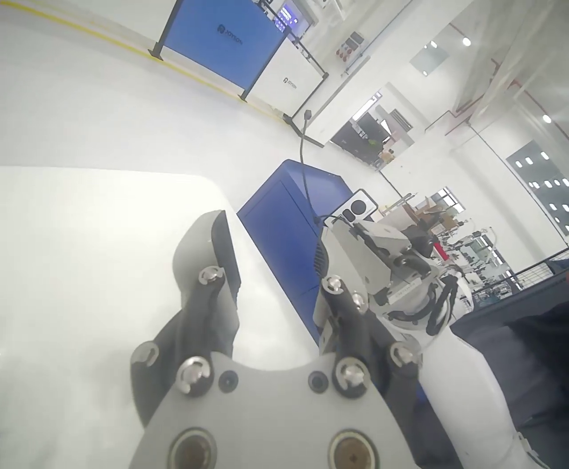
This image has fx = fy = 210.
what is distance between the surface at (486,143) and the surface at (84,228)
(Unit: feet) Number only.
24.7
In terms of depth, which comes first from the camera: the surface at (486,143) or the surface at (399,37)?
surface at (399,37)
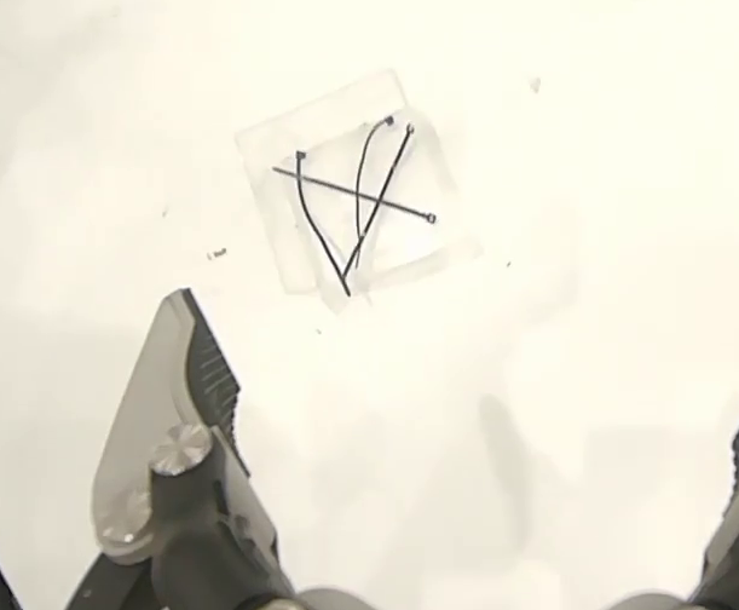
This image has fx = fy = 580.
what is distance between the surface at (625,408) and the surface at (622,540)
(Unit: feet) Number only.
0.2
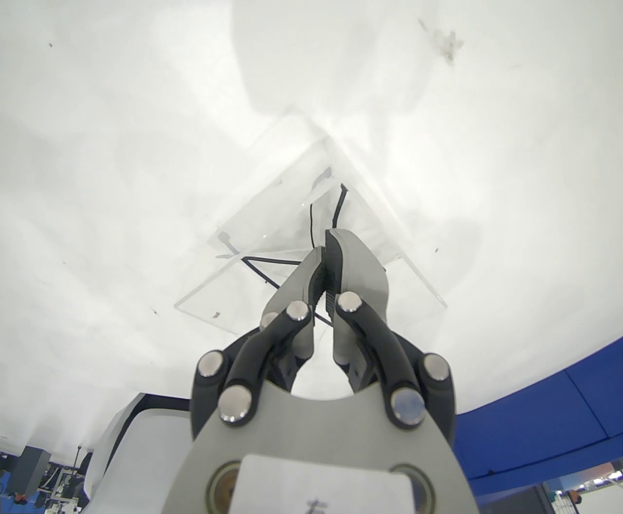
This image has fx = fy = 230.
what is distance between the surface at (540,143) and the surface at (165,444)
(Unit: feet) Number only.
2.0
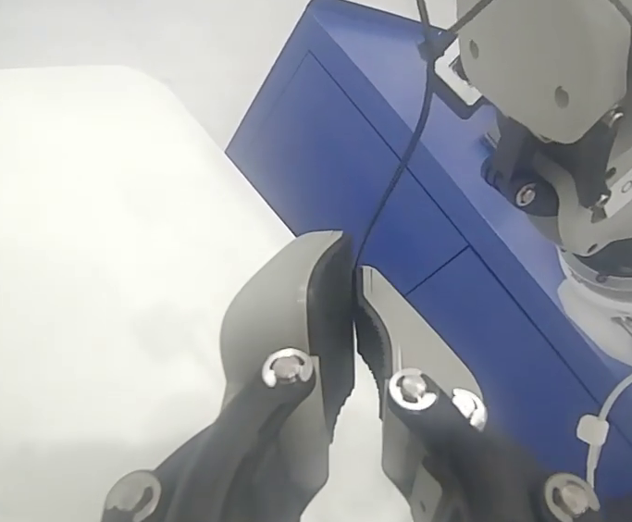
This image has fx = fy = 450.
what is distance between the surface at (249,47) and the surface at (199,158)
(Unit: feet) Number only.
6.3
